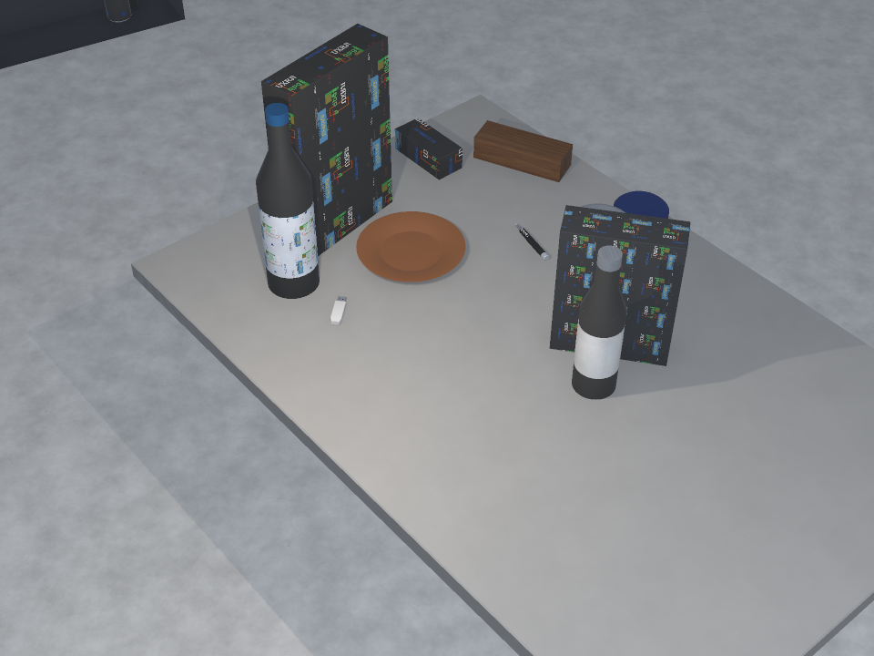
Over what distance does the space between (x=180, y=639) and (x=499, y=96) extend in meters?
1.721

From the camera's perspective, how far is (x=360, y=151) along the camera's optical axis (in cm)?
189.0

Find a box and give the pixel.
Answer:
(340, 128)

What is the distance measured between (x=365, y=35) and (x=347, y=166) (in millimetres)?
190

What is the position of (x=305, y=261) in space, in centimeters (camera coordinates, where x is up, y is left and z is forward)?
(9.4, 18.7, 181.9)

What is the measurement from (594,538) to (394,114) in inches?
74.87

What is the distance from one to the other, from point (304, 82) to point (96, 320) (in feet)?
3.793

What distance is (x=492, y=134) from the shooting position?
6.829 ft

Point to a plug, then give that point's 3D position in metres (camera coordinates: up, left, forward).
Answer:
[338,311], at (0.024, 0.141, 1.825)

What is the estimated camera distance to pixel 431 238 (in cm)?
195.0

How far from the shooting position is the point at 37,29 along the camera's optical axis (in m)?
3.525

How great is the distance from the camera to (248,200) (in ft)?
9.830

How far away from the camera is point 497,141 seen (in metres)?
2.067

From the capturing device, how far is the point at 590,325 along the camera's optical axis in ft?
5.344

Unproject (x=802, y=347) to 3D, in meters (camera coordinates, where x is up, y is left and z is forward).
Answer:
(-0.027, -0.509, 1.788)

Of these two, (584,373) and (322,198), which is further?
(322,198)

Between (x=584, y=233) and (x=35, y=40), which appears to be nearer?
(x=584, y=233)

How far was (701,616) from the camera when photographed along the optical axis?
147.1cm
